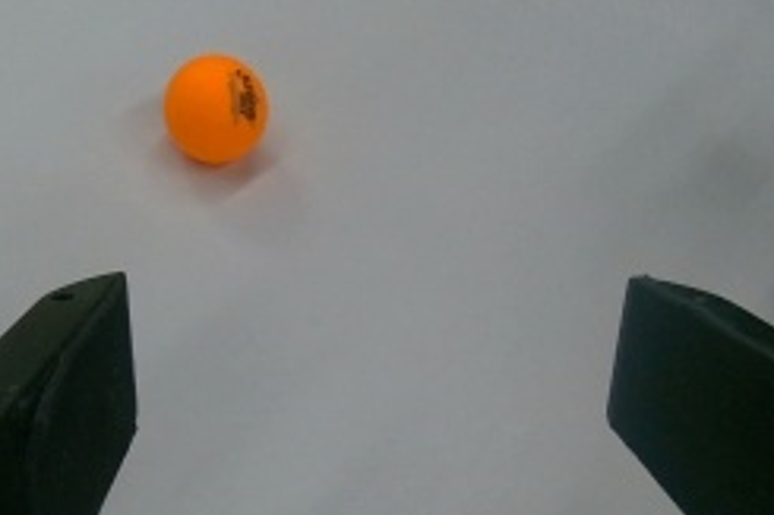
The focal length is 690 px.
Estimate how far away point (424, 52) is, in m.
0.333
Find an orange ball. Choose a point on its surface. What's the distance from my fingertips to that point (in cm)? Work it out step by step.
Where the fingertips would meet: at (364, 322), depth ≈ 11.2 cm
Orange ball: at (216, 109), depth ≈ 24.9 cm
Forward = object depth - fingertip depth = 24.9 - 11.2 = 13.7 cm
Right of the fingertips ≈ -4.2 cm
Down from the fingertips ≈ -7.5 cm
Straight-line distance = sqrt(forward^2 + right^2 + down^2) = sqrt(13.7^2 + (-4.2)^2 + (-7.5)^2) = 16.2 cm
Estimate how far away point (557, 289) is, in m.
0.273
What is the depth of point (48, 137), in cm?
27.1
